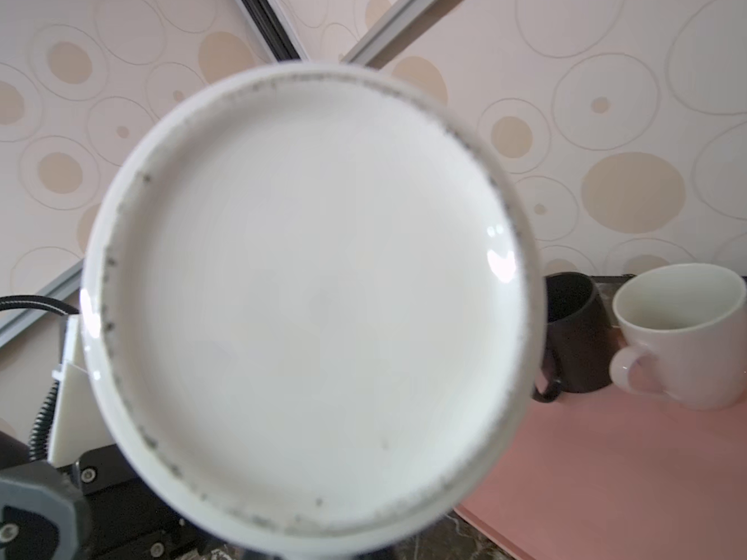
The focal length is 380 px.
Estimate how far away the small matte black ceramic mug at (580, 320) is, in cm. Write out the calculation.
Actual size ≈ 11.8 cm
Edges: (573, 392), (585, 276)
Size in the image = sqrt((585 - 573)^2 + (392 - 276)^2) = 117 px
Depth = focal length * actual size / size in the image = 380 * 11.8 / 117 = 38.3 cm
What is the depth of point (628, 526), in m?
0.30
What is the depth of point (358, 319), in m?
0.06
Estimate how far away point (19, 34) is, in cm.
55.0
